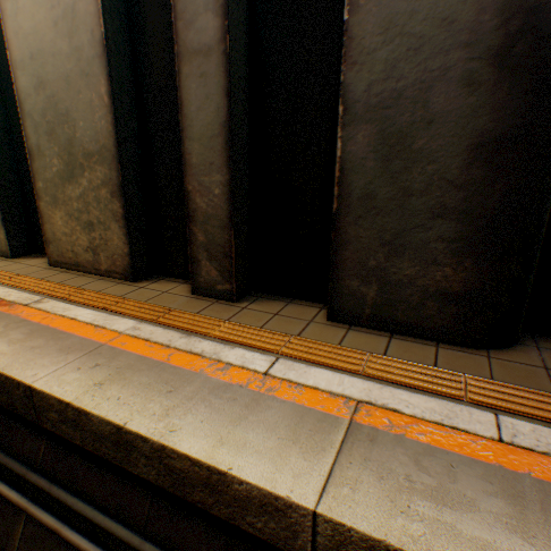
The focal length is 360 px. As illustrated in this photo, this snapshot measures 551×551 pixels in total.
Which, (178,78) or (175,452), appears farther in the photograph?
(178,78)

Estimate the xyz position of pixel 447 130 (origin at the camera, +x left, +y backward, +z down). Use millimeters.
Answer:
(-1168, -2577, -988)

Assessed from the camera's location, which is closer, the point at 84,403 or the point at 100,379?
the point at 84,403

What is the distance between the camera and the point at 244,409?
216 centimetres

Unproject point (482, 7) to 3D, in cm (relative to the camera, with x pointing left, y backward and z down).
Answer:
(-126, -233, -164)

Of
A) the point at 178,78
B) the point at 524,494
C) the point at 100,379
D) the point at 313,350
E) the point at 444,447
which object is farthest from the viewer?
the point at 178,78

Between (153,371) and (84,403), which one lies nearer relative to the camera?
(84,403)

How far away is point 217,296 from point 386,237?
1.81 metres

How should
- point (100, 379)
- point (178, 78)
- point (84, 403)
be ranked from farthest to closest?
1. point (178, 78)
2. point (100, 379)
3. point (84, 403)

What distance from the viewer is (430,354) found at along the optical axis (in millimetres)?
2817

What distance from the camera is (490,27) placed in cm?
234

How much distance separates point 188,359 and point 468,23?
2.91 metres

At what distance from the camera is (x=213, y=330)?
3.11 metres

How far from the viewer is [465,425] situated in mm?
2078

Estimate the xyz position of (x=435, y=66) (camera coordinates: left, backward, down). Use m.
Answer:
(-1.06, -2.50, -1.39)

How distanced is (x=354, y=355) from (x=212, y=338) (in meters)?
1.14

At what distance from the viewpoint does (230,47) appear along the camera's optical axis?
305 cm

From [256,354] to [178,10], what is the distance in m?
3.00

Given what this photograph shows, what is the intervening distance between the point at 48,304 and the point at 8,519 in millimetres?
1897

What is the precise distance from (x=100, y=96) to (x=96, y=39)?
1.72 feet

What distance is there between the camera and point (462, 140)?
101 inches

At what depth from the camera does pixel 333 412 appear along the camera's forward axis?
7.12ft

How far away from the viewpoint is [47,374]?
245 cm
